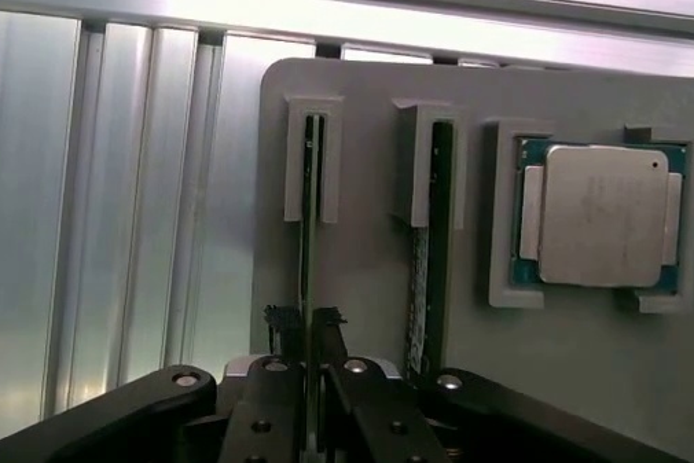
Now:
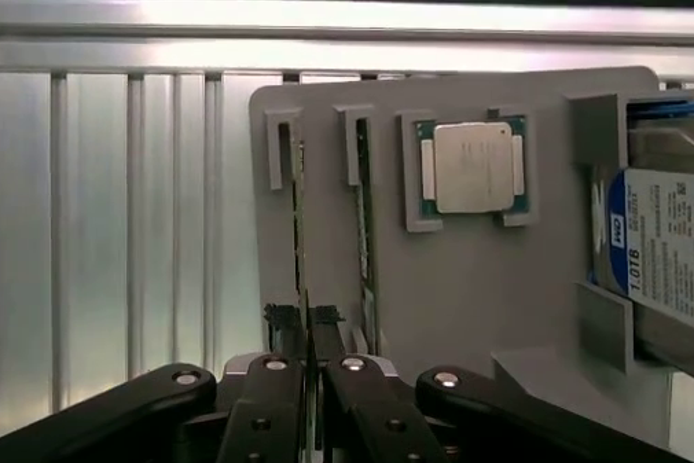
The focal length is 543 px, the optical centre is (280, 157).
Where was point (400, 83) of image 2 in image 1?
[495, 73]
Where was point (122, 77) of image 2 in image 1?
[74, 24]
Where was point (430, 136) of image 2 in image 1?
[541, 161]
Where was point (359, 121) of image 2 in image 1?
[437, 125]
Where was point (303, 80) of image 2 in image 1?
[346, 55]
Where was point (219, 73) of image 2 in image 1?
[220, 32]
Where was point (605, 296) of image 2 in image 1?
out of view
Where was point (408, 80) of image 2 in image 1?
[506, 70]
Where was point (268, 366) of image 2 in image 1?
on the gripper
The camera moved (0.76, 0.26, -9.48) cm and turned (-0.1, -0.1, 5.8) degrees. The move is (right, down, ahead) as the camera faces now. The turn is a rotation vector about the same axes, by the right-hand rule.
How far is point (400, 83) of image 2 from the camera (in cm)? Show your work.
Match in image 1: (495, 73)
Lens distortion: small
Corrected for the turn = (495, 73) rotated by (0.1, 0.1, -5.8) degrees = (487, 51)
Disparity in x = 487 - 400 = 87 px
Pixels from centre = 487 - 280 = 207 px
Depth = (focal length × move right - pixels from centre × move ahead) / disparity = (543 × 0.76 - 207 × (-9.48)) / 87 = (412.68 - (-1962.36)) / 87 = 2375.04 / 87 = 27.3 cm
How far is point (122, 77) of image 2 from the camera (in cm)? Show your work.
Match in image 1: (74, 24)
Lens distortion: small
Corrected for the turn = (74, 24) rotated by (0.1, 0.1, -5.8) degrees = (63, 45)
Disparity in x = 63 - 122 = -59 px
Pixels from centre = 63 - 280 = -217 px
Depth = (focal length × move right - pixels from centre × move ahead) / disparity = (543 × 0.76 - (-217) × (-9.48)) / (-59) = (412.68 - 2057.16) / (-59) = -1644.48 / (-59) = 27.9 cm
